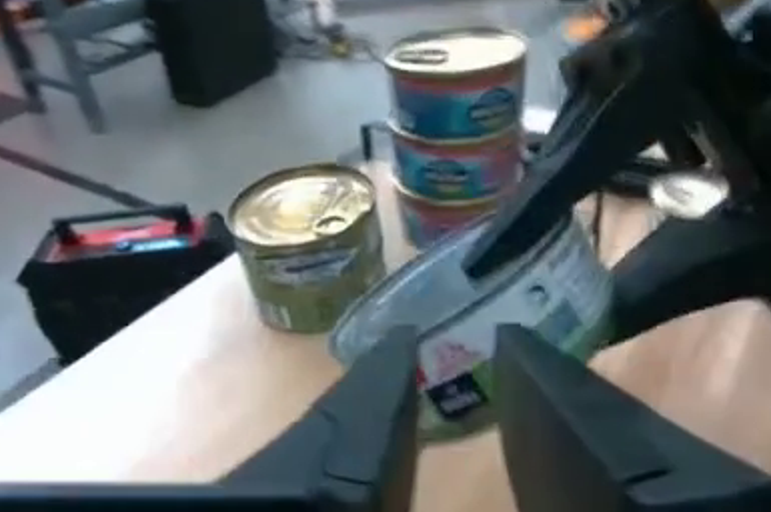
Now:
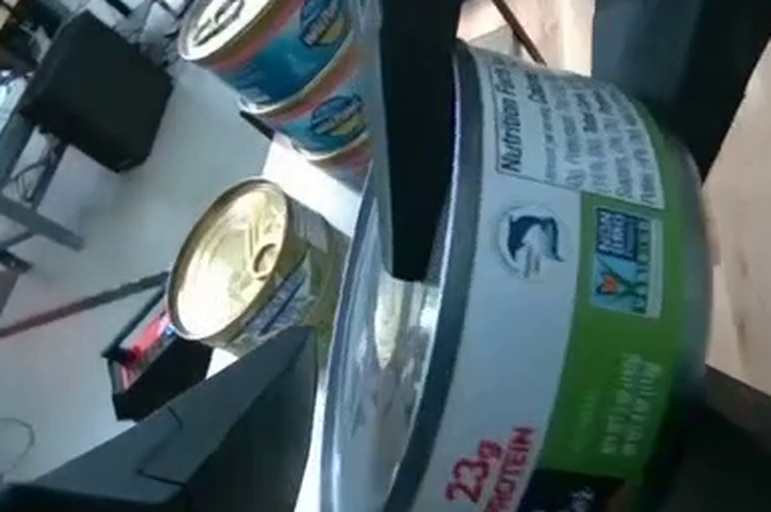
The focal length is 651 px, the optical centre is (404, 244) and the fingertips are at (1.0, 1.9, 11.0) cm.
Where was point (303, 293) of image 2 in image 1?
[337, 267]
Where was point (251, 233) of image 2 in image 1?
[330, 201]
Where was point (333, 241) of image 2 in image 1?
[378, 252]
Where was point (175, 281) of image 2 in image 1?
[247, 192]
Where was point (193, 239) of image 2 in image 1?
[280, 176]
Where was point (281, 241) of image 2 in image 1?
[351, 222]
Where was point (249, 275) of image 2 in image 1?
[311, 226]
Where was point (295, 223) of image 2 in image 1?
[368, 219]
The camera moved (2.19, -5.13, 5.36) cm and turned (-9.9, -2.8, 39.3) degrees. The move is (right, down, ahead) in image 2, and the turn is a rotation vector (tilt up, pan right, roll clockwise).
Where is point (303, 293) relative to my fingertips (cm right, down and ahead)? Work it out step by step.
Match in image 1: (337, 267)
Lens distortion: small
With the camera's turn undone = (337, 267) rotated by (9.9, 2.8, -39.3) degrees = (359, 190)
Parallax in y = 190 − 293 = -103 px
Pixels from centre = 190 − 244 = -54 px
Depth = (focal length × move down − pixels from centre × move ahead) / parallax = (651 × (-5.13) − (-54) × 5.36) / (-103) = (-3339.63 − (-289.44)) / (-103) = -3050.19 / (-103) = 29.6 cm
Right of the camera = (x − centre x) × depth / focal length = (303 − 404) × 29.6 / 651 = -4.6 cm
Down from the camera = (y − centre y) × depth / focal length = (293 − 244) × 29.6 / 651 = 2.2 cm
Offset = (right, down, depth) − fingertips = (-4.6, 2.2, 29.6) − (1.0, 1.9, 11.0) = (-5.6, 0.3, 18.6) cm
Between the fingers? no
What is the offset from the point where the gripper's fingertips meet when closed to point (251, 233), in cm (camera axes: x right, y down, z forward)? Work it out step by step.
Match in image 1: (330, 201)
Lens distortion: small
With the camera's turn undone = (330, 201) rotated by (9.9, 2.8, -39.3) degrees = (310, 143)
Parallax in y = 143 − 233 = -90 px
Pixels from centre = 143 − 244 = -101 px
Depth = (focal length × move down − pixels from centre × move ahead) / parallax = (651 × (-5.13) − (-101) × 5.36) / (-90) = (-3339.63 − (-541.36)) / (-90) = -2798.27 / (-90) = 31.1 cm
Right of the camera = (x − centre x) × depth / focal length = (251 − 404) × 31.1 / 651 = -7.3 cm
Down from the camera = (y − centre y) × depth / focal length = (233 − 244) × 31.1 / 651 = -0.5 cm
Offset = (right, down, depth) − fingertips = (-7.3, -0.5, 31.1) − (1.0, 1.9, 11.0) = (-8.3, -2.4, 20.1) cm
Between the fingers? no
